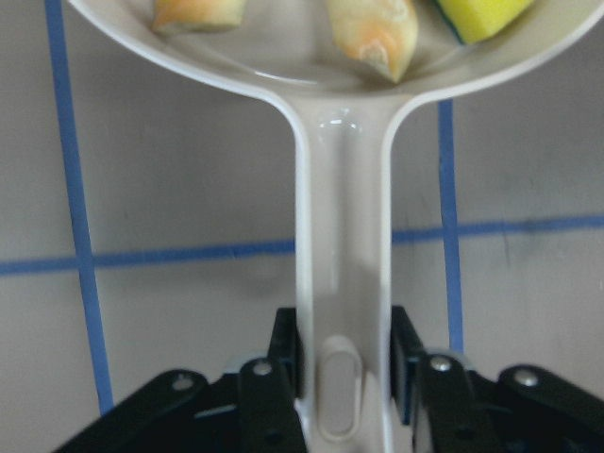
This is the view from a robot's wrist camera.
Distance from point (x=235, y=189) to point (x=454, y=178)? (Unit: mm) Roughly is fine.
143 mm
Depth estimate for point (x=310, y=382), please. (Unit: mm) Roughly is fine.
139 mm
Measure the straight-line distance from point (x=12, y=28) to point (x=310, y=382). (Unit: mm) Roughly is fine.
276 mm
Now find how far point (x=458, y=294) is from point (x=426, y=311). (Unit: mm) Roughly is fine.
25 mm
